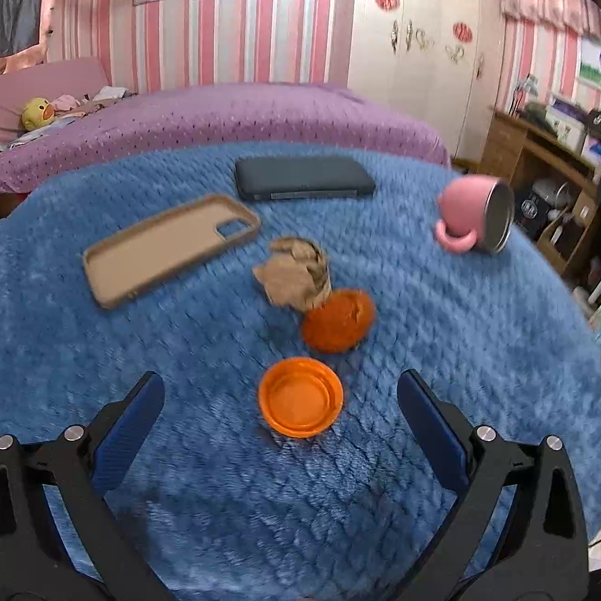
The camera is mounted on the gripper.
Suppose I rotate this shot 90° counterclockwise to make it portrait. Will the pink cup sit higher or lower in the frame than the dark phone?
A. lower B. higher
B
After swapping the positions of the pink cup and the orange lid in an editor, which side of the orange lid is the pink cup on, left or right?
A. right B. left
B
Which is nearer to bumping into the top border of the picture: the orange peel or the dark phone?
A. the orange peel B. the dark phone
B
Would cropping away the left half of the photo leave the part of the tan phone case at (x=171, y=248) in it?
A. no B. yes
A
